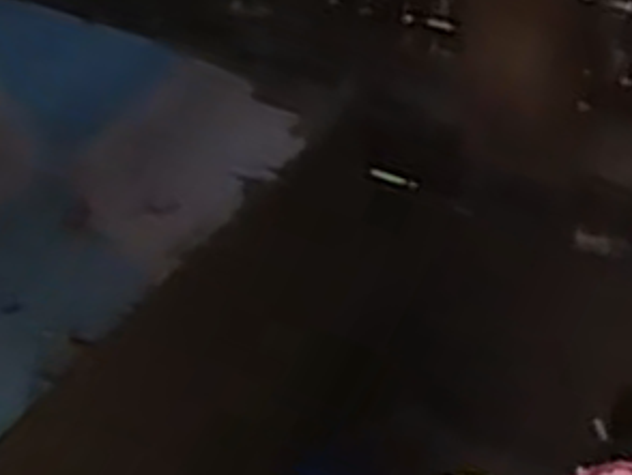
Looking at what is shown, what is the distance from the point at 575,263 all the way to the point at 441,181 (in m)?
0.10

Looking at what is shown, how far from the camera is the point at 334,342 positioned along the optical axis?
2.885 ft

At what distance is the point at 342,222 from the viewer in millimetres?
875

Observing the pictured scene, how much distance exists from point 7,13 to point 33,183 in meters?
0.18

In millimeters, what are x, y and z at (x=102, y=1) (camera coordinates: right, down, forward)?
(-156, -173, 1128)

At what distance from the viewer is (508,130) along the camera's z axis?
2.969ft

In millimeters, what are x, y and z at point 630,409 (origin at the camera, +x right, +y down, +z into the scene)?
(187, 102, 865)

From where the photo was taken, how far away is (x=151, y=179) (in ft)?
2.56

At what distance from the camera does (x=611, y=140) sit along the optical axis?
92.4cm

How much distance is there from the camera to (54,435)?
0.67 meters

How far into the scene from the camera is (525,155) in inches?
35.90

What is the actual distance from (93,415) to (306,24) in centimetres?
46.7

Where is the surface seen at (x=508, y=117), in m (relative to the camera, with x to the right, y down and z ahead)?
(0.117, -0.073, 0.902)

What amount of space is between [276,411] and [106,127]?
0.19 m

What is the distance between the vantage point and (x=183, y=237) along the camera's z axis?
2.489 ft

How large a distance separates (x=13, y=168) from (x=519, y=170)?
309mm

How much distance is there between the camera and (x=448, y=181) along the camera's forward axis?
2.960 ft
